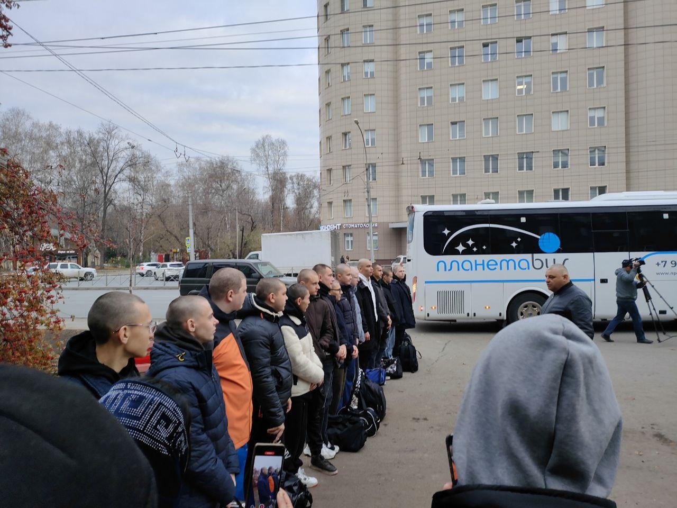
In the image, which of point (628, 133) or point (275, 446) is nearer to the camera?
point (275, 446)

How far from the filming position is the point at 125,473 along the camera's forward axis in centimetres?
78

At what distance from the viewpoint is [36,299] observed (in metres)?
5.75

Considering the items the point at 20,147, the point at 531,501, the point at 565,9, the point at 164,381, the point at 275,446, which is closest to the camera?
the point at 531,501

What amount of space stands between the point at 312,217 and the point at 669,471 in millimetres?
64408

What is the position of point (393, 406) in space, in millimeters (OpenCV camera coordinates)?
(839, 2309, 7219)

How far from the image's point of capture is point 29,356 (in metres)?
5.73

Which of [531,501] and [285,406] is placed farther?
[285,406]

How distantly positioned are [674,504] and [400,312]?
19.1ft

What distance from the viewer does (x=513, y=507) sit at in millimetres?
1234

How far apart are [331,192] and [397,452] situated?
132 ft

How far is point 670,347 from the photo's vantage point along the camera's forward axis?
11.1m

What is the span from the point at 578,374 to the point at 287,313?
3.67 metres

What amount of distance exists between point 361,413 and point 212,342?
3.47 metres

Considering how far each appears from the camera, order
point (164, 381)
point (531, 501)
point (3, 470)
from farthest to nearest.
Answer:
point (164, 381), point (531, 501), point (3, 470)

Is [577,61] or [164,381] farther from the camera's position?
[577,61]

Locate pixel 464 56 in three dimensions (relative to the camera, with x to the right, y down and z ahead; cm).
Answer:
(1003, -1574, 3797)

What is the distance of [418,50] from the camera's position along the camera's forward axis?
41.4 m

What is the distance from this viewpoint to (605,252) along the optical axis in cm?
1290

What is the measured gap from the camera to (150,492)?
0.82 metres

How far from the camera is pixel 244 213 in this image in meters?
54.0

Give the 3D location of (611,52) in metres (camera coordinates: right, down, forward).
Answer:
(21.53, -15.90, 37.47)

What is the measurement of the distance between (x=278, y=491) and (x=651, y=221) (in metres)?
13.4
